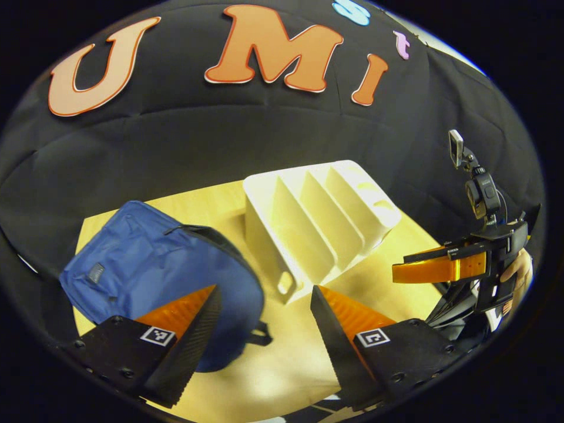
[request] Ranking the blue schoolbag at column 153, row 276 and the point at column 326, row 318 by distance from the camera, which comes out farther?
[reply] the blue schoolbag at column 153, row 276
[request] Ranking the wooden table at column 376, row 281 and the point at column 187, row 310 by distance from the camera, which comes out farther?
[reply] the wooden table at column 376, row 281
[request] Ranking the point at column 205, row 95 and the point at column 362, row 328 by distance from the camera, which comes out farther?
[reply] the point at column 205, row 95
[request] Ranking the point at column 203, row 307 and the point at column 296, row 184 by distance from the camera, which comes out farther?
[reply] the point at column 296, row 184
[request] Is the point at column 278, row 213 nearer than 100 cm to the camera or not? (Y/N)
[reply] Y
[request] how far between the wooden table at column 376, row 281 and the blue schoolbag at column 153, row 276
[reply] 52.8 cm
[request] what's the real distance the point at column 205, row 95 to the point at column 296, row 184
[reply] 35.3 cm
